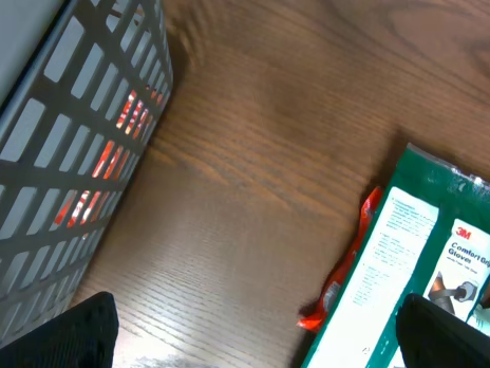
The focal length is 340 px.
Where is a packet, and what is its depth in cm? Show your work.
Pixel: (448, 221)
Endpoints: (356, 263), (468, 316)
Span in pixels = sqrt((468 - 356)^2 + (316 - 263)^2) = 124 px
Real span: about 12.2 cm
Depth = focal length * real span / span in pixels = 340 * 12.2 / 124 = 33.5 cm
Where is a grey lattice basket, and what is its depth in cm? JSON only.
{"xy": [16, 197], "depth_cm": 15.0}
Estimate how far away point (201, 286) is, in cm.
36.3
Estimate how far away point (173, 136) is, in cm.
37.0
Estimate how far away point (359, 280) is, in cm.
32.4
